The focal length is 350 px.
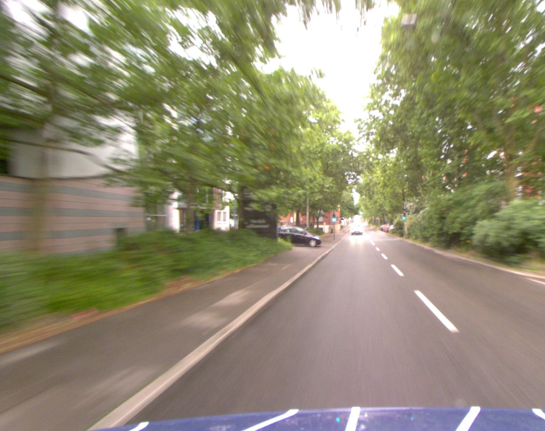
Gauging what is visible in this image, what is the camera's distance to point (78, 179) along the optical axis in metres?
15.2

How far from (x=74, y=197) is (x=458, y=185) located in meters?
20.5

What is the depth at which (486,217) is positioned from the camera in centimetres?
1396

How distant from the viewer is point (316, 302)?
782 cm

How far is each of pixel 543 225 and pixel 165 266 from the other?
10.7 metres

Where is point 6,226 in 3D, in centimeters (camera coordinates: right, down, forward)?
(-766, 38, 1295)

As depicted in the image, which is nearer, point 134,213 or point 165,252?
point 165,252

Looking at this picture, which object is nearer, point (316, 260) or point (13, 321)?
point (13, 321)

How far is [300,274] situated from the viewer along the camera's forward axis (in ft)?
41.3

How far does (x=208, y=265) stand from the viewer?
11251 mm

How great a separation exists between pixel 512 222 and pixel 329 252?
13.2 meters

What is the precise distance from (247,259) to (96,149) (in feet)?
25.1

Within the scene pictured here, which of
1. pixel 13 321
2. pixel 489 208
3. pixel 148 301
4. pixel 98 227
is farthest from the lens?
pixel 98 227

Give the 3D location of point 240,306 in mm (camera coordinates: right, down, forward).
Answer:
(-553, 1877, 7567)

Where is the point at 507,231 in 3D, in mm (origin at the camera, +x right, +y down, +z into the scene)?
(7631, 499, 10048)

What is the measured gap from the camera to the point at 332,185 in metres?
34.8

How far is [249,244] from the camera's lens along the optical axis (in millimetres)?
15685

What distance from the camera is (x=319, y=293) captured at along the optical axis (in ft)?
29.6

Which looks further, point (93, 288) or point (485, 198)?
point (485, 198)

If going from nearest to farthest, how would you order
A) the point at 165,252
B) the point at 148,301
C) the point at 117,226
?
1. the point at 148,301
2. the point at 165,252
3. the point at 117,226

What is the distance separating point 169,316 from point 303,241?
20739 mm

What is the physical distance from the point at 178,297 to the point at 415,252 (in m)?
15.5

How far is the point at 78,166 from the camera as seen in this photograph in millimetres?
15093
